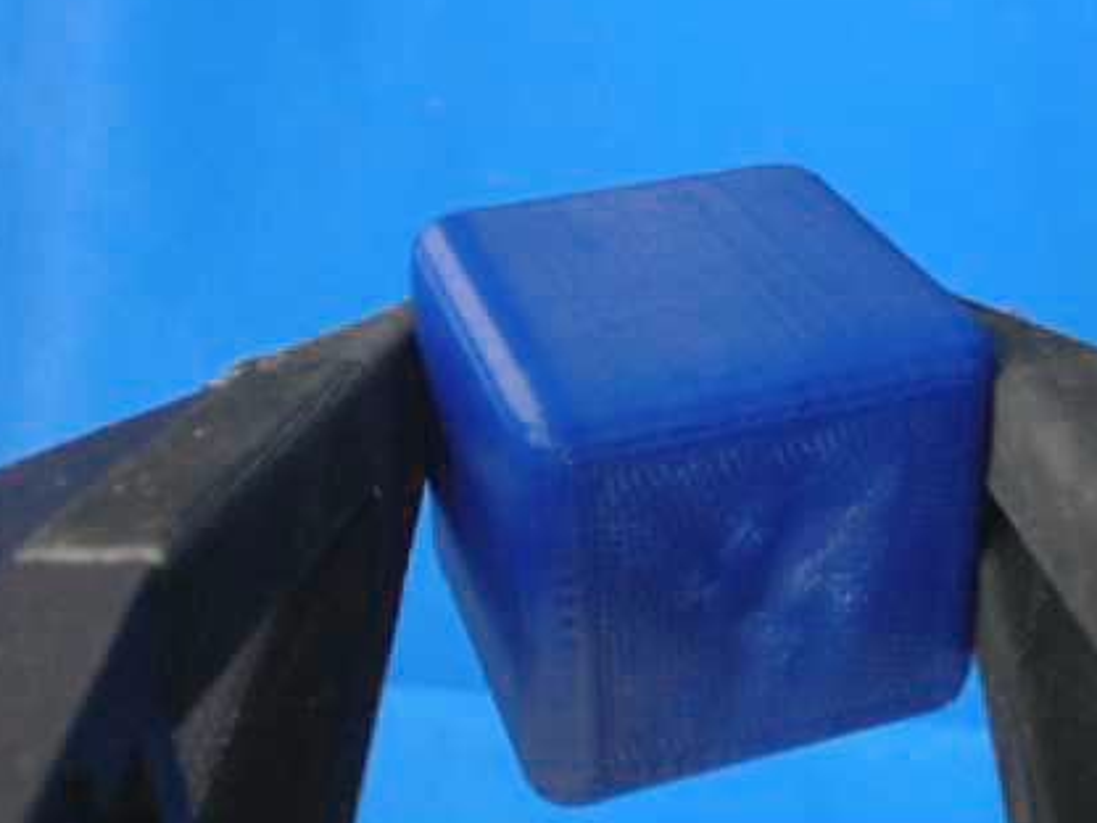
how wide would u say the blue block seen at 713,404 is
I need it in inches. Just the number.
1.8
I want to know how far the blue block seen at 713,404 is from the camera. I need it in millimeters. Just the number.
124
